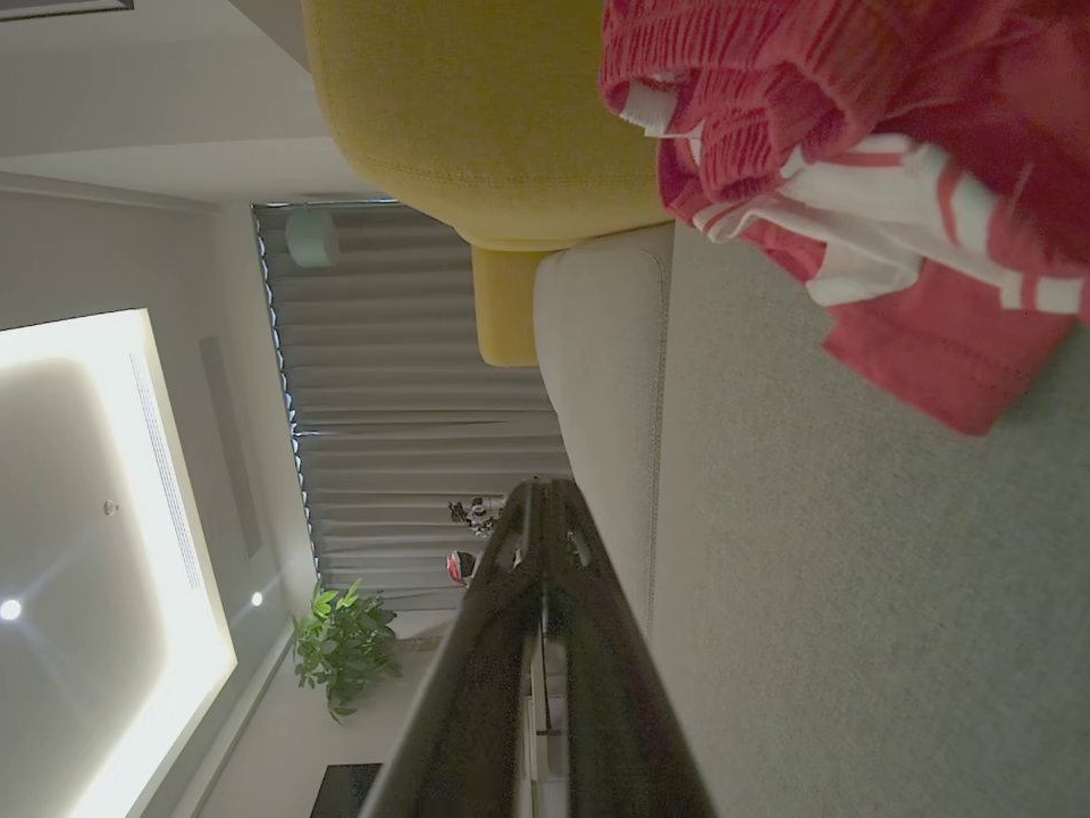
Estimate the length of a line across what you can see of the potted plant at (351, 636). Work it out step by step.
True span ~ 69.3 cm
Endpoints: (299, 678), (386, 609)
Apparent span = sqrt((386 - 299)**2 + (678 - 609)**2) = 111 px
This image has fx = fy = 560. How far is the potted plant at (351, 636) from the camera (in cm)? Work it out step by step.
Depth = focal length * true span / apparent span = 560 * 69.3 / 111 = 349.6 cm
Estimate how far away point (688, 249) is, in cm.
35.3
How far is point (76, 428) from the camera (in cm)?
246.9
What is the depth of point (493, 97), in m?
0.468
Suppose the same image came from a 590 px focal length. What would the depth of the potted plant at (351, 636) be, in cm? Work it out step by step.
Depth = focal length * true span / apparent span = 590 * 69.3 / 111 = 368.4 cm
